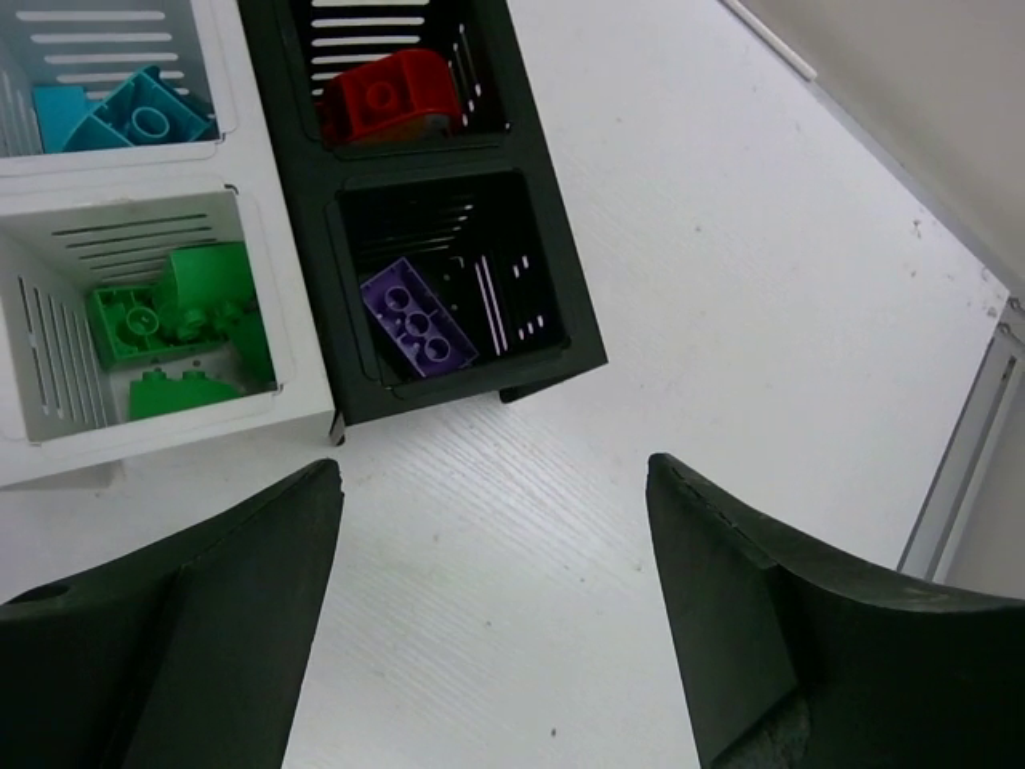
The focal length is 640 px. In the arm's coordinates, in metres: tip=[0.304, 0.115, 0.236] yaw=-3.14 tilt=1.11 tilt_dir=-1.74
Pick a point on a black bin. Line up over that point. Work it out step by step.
Black bin: at (465, 207)
Going straight down, the gripper lands at: (383, 501)
Offset right in the picture: about 0.019 m
Offset up in the picture: about 0.126 m
Picture right, in the arm's axes = (cos(yaw), sin(yaw)) = (cos(-3.14), sin(-3.14)) = (-1.000, -0.002)
Picture up, in the arm's axes = (-sin(yaw), cos(yaw)) = (0.002, -1.000)
Move = offset right * picture right + offset up * picture up = 0.019 * (-1.000, -0.002) + 0.126 * (0.002, -1.000) = (-0.019, -0.126) m
Goal = tip + move = (0.304, 0.115) + (-0.019, -0.126) = (0.285, -0.011) m
Length of the move = sqrt((-0.019)^2 + (-0.126)^2) = 0.127 m
Lined up before moving (within 0.02 m)? 0.127 >= 0.02, so no
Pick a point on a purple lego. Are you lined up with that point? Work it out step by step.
Purple lego: at (401, 300)
Going straight down, the gripper lands at: (383, 501)
Offset right in the picture: about 0.001 m
Offset up in the picture: about 0.102 m
Picture right, in the arm's axes = (cos(yaw), sin(yaw)) = (cos(-3.14), sin(-3.14)) = (-1.000, -0.002)
Picture up, in the arm's axes = (-sin(yaw), cos(yaw)) = (0.002, -1.000)
Move = offset right * picture right + offset up * picture up = 0.001 * (-1.000, -0.002) + 0.102 * (0.002, -1.000) = (-0.001, -0.102) m
Goal = tip + move = (0.304, 0.115) + (-0.001, -0.102) = (0.303, 0.013) m
Length of the move = sqrt((-0.001)^2 + (-0.102)^2) = 0.102 m
Lined up (within 0.02 m)? 0.102 >= 0.02, so no
